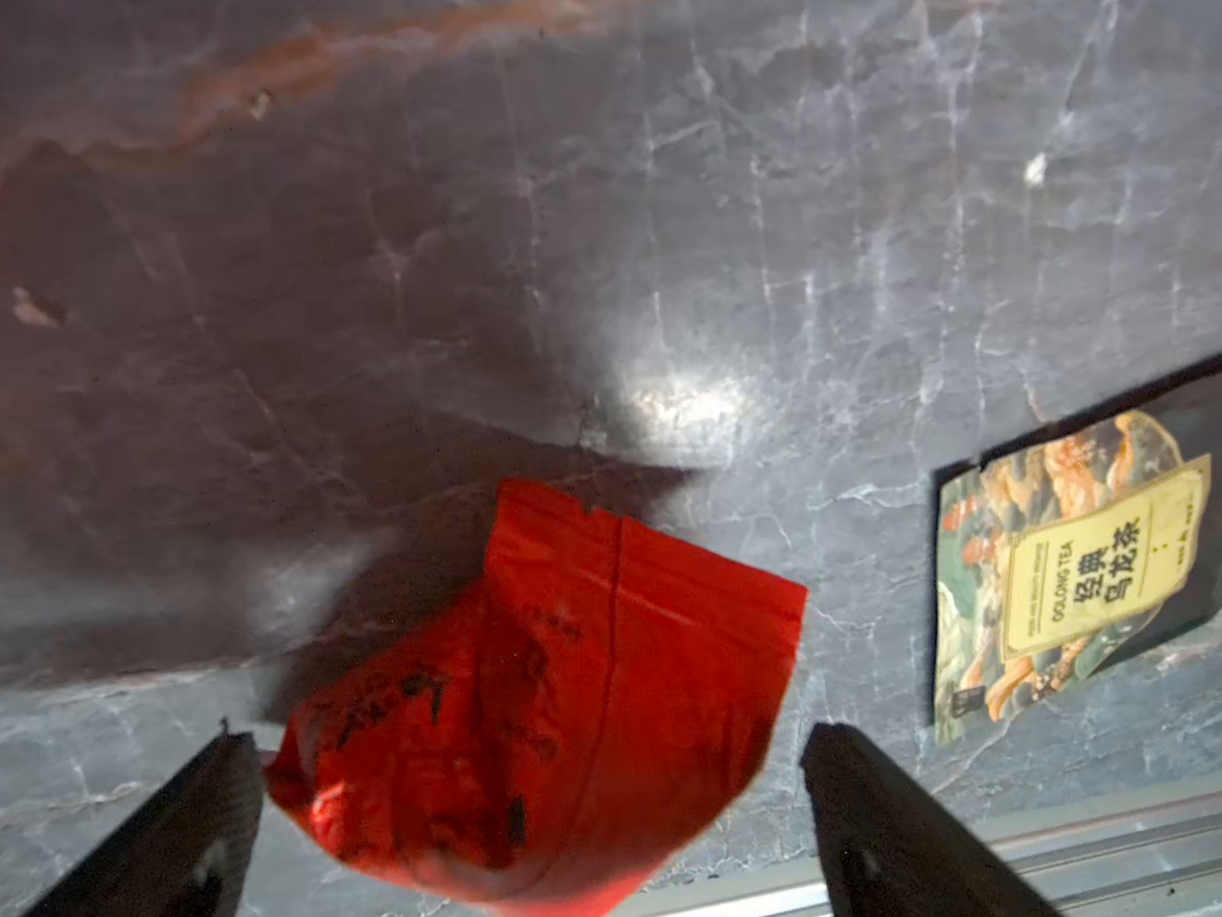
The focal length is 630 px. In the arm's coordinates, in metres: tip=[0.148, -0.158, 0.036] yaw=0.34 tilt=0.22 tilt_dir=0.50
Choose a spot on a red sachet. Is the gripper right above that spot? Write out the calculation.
Red sachet: at (507, 768)
Spot straight below the gripper: (536, 760)
Gap right in the picture ≈ -0.005 m
Gap up in the picture ≈ 0.011 m
Picture right, in the arm's axes = (cos(yaw), sin(yaw)) = (cos(0.34), sin(0.34)) = (0.943, 0.333)
Picture up, in the arm's axes = (-sin(yaw), cos(yaw)) = (-0.333, 0.943)
Move = gap right · picture right + gap up · picture up = -0.005 · (0.943, 0.333) + 0.011 · (-0.333, 0.943) = (-0.008, 0.009) m
Goal = tip + move = (0.148, -0.158) + (-0.008, 0.009) = (0.140, -0.149) m
Distance to move = √((-0.008)² + 0.009²) = 0.012 m
Lined up (within 0.02 m)? 0.012 < 0.02, so yes
